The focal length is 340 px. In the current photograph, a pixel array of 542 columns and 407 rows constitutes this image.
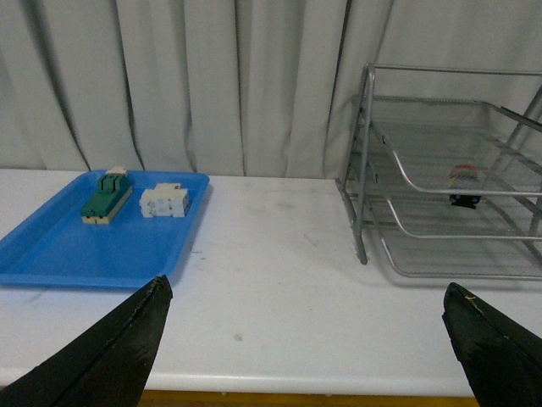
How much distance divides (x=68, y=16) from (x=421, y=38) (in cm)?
60.4

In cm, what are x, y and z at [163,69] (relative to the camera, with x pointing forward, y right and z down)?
(60.9, -19.4, -25.1)

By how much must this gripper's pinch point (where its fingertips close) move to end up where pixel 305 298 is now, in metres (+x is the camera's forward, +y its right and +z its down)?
(0.343, 0.037, 0.097)

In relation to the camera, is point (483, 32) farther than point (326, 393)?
Yes

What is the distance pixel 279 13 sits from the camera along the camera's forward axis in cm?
55.6

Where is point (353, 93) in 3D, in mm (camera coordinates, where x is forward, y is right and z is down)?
(632, 155, -215)

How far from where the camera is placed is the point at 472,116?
0.61 m

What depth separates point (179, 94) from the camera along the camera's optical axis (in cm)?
62.9

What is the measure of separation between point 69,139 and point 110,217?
0.24 metres

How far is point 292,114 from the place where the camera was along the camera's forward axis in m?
0.66

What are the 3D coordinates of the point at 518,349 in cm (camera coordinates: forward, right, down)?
(7.1, 5.3, 3.0)

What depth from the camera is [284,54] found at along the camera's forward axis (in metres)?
0.60

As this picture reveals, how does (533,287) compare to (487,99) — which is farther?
(487,99)

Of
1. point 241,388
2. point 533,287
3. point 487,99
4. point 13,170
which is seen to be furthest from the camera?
point 13,170

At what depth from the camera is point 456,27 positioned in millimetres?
566

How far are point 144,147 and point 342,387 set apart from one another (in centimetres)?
57.4

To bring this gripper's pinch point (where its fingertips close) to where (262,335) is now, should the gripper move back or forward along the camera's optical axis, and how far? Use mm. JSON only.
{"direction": "forward", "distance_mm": 292}

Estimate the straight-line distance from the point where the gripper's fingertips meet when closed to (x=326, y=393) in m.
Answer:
0.30

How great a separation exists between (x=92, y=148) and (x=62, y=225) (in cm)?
20.6

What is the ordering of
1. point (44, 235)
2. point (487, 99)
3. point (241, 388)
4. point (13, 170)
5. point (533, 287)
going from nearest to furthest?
point (241, 388), point (533, 287), point (44, 235), point (487, 99), point (13, 170)

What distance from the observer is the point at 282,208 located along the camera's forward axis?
0.64 meters

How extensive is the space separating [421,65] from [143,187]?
580 mm

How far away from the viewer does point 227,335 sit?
1.287 feet

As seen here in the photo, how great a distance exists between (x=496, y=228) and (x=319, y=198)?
1.028 ft

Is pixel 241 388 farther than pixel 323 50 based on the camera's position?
No

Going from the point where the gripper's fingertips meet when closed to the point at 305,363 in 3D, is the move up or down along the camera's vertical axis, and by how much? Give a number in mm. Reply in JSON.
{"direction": "down", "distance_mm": 146}

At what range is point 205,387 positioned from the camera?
0.34m
